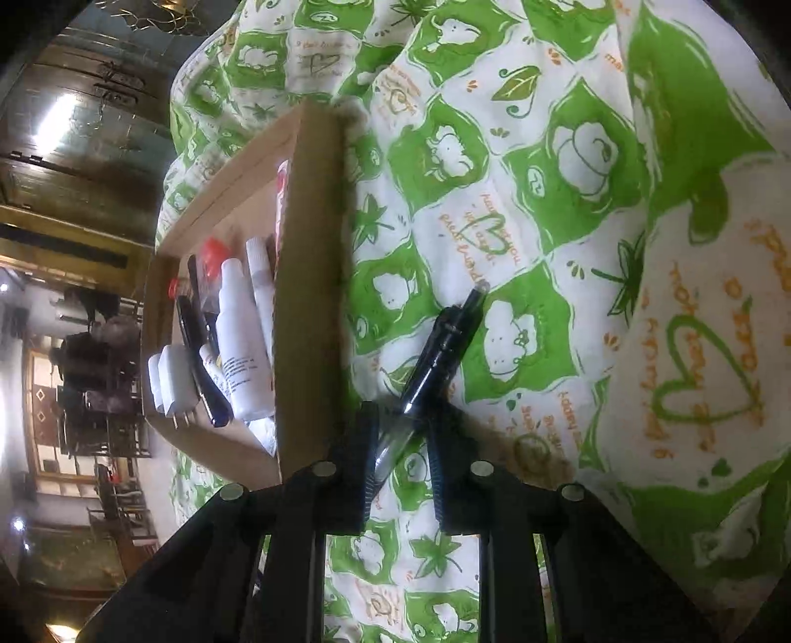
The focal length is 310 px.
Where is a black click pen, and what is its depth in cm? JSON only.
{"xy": [454, 329], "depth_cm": 9.9}
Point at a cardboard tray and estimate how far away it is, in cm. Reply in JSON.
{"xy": [235, 206], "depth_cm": 22.0}
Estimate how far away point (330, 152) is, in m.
0.141
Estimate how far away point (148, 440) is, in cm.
208.0
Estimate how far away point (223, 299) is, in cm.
15.4
